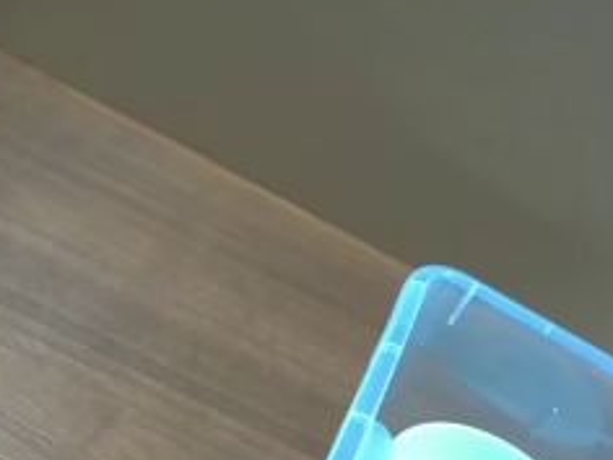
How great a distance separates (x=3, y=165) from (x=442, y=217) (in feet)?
1.085

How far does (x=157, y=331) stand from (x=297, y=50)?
0.243m

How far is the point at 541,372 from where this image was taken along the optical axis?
44.7 centimetres

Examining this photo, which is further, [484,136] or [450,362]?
[484,136]

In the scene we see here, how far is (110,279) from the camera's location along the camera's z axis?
537 mm

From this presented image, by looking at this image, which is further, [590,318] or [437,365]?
[590,318]

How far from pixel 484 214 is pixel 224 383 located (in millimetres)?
254

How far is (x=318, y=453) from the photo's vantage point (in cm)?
49.5

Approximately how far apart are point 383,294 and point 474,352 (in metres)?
0.191

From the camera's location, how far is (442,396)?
0.468 meters

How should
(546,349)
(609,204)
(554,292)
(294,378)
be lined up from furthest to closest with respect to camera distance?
(554,292), (609,204), (294,378), (546,349)

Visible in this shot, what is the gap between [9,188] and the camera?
0.569m

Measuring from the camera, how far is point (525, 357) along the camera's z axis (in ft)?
1.468

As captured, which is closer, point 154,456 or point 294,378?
point 154,456

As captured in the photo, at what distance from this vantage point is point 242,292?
0.580 metres

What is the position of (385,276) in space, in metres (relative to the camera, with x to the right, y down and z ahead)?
(0.060, 0.036, 0.662)

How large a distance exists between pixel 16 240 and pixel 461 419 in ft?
0.964

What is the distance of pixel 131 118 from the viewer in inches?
27.54

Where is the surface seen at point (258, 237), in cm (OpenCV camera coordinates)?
(-3.7, 0.6, 63.7)

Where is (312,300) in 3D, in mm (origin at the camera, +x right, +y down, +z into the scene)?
(3, 50, 606)

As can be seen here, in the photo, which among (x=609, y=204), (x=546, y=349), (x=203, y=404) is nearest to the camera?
(x=546, y=349)

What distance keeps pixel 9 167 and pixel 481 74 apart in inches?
13.36

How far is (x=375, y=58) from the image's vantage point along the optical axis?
2.030ft
